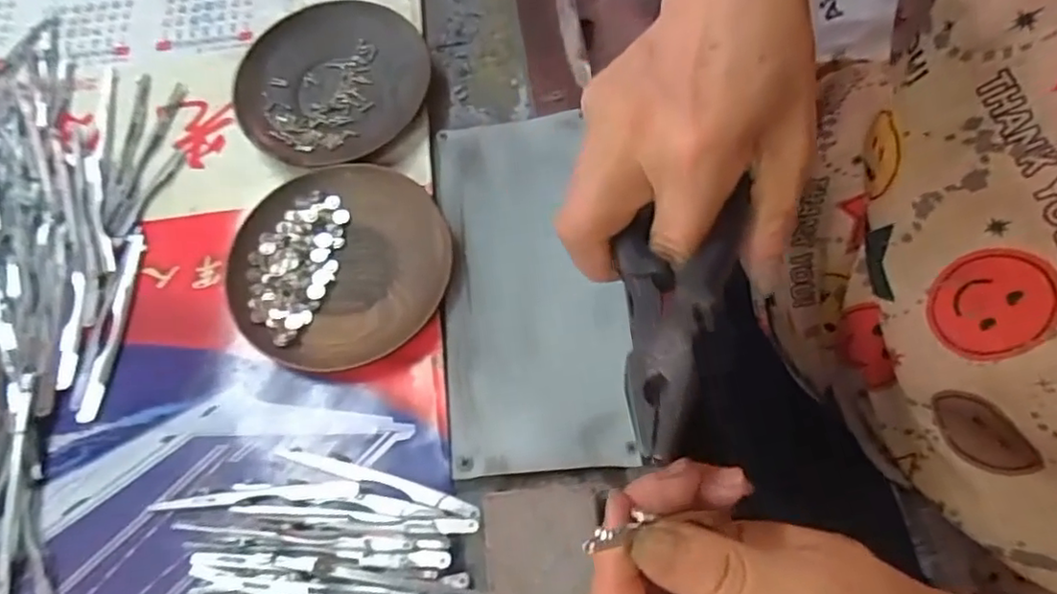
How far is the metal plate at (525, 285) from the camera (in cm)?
32.6
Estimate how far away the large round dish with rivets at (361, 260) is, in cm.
33.1
